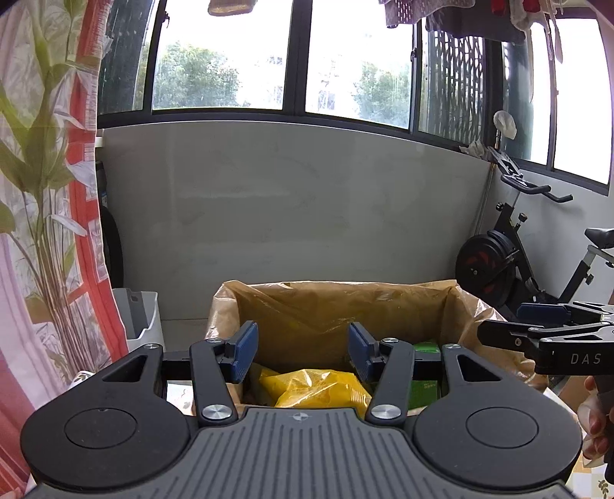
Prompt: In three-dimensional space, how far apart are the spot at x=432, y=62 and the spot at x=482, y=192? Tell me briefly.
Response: Around 0.95 m.

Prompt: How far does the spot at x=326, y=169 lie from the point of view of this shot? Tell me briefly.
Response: Approximately 1.33 m.

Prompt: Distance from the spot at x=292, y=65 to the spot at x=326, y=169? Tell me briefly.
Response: Around 0.59 m.

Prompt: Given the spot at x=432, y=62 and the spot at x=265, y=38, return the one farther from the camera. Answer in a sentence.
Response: It would be the spot at x=432, y=62.

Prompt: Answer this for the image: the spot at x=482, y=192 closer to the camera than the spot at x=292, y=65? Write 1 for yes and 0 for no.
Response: 0

